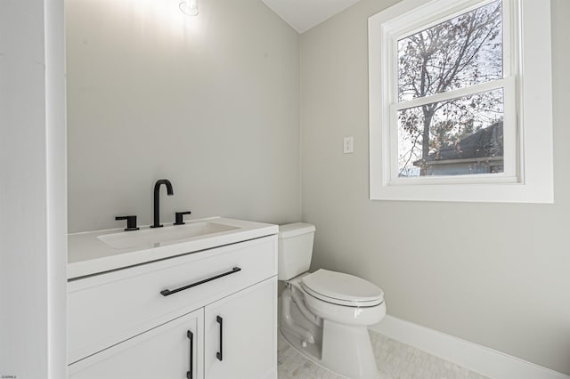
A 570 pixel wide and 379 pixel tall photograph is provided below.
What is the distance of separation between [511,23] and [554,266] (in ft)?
4.11

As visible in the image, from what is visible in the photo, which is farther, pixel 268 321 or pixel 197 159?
pixel 197 159

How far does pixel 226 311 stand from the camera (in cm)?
91

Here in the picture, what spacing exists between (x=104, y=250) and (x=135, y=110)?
27.5 inches

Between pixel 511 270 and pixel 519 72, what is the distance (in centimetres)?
102

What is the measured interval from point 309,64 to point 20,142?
210cm

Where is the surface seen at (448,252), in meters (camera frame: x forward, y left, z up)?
(1.40, -0.97, -0.37)

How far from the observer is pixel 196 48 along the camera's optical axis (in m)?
1.31

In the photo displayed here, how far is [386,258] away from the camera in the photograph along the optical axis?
63.7 inches

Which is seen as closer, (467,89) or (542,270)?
(542,270)

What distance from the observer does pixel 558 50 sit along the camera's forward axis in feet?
3.60

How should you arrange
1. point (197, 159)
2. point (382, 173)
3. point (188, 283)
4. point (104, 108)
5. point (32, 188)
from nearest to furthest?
point (32, 188) < point (188, 283) < point (104, 108) < point (197, 159) < point (382, 173)

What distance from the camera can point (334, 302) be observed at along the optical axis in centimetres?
126

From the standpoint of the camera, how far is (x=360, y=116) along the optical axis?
67.8 inches

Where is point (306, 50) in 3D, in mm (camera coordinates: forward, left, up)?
(2029, -188, 1199)

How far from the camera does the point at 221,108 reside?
1438 millimetres

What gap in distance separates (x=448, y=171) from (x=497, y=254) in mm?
516

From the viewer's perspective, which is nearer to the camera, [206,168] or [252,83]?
[206,168]

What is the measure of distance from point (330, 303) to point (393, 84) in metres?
1.50

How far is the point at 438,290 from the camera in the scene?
144cm

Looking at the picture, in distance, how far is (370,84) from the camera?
1655 mm

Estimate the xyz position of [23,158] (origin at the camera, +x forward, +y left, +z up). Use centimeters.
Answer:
(25, 28, 3)

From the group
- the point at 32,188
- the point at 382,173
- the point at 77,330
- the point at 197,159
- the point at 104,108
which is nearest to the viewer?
the point at 32,188
